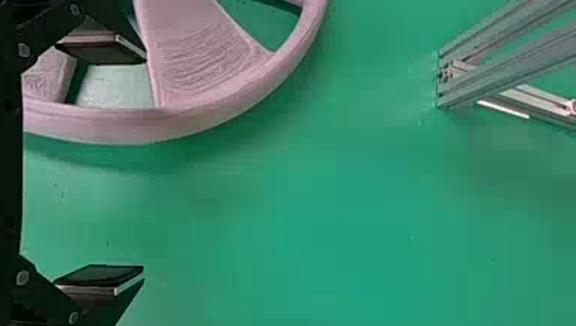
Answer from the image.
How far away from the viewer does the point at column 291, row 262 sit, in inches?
9.4 inches
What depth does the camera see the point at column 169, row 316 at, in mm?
211 millimeters
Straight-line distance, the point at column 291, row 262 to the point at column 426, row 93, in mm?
198 millimeters
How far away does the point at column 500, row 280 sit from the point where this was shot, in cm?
29.3 centimeters
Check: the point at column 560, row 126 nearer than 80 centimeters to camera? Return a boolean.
true
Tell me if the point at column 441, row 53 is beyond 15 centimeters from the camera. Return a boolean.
true
